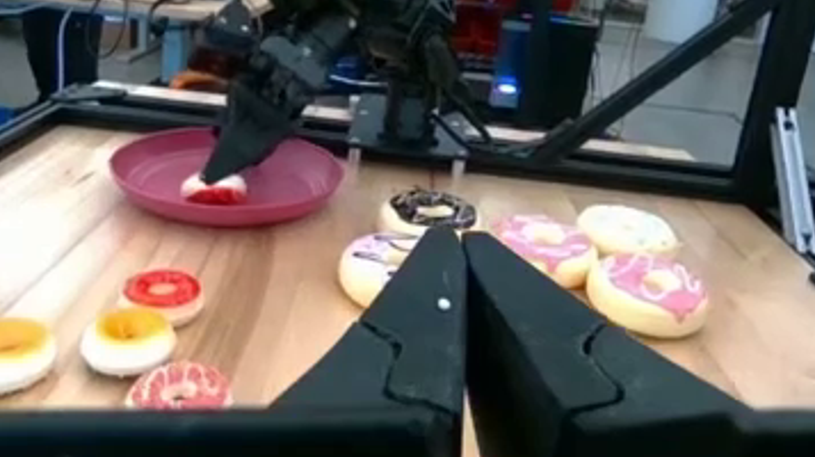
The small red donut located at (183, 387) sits two hundred ninety-six millimetres from the gripper's fingertips.
